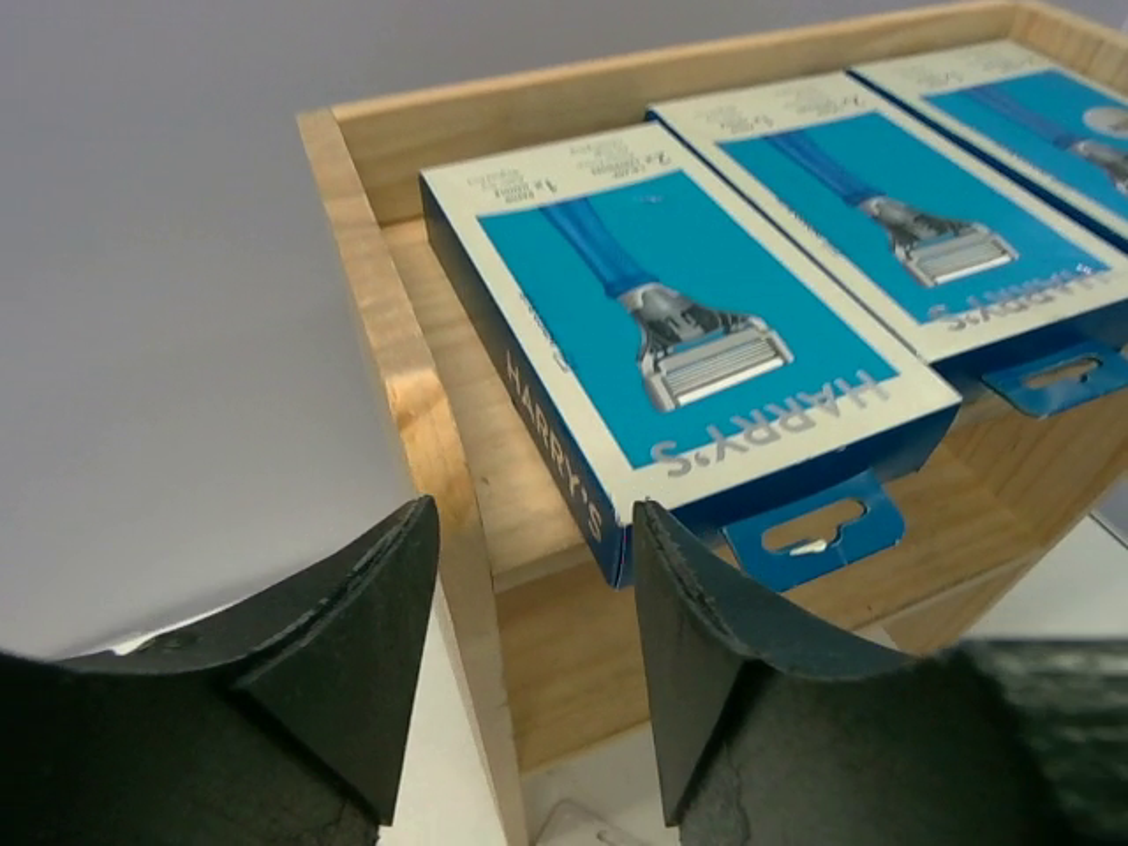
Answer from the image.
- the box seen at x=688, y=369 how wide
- 4.5 inches
